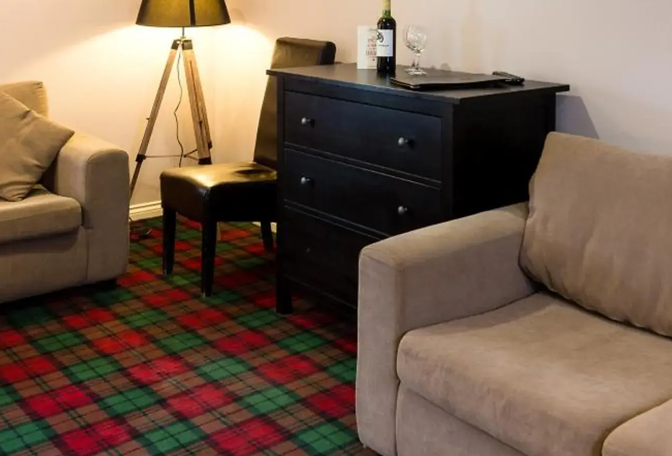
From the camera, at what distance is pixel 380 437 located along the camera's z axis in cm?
279

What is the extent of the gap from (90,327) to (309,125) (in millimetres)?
1285

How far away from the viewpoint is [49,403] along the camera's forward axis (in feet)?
10.6

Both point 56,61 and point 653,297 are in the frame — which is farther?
point 56,61

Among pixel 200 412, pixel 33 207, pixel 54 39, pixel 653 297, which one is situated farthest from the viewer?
pixel 54 39

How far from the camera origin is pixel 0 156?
162 inches

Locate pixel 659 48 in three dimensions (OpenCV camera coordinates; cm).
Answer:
(113, -63, 323)

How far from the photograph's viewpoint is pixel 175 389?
3359 mm

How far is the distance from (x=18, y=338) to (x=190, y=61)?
80.1 inches

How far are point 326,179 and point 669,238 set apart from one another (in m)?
1.50

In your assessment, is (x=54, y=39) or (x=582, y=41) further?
(x=54, y=39)

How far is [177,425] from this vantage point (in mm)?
3085

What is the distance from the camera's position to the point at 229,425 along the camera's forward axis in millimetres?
3088

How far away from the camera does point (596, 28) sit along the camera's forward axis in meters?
3.42

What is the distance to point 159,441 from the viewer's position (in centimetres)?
298

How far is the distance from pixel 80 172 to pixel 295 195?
1.01m

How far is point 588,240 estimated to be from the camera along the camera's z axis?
2.84 metres

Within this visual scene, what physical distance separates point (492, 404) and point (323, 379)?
47.5 inches

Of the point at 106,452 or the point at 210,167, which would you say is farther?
the point at 210,167

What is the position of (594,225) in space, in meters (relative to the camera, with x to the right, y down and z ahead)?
(0.80, -0.01, 2.85)

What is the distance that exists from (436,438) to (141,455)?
960 millimetres

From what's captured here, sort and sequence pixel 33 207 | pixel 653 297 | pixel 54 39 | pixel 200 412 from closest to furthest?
pixel 653 297
pixel 200 412
pixel 33 207
pixel 54 39

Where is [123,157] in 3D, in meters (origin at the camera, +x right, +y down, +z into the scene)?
(-0.99, -0.33, 4.23)
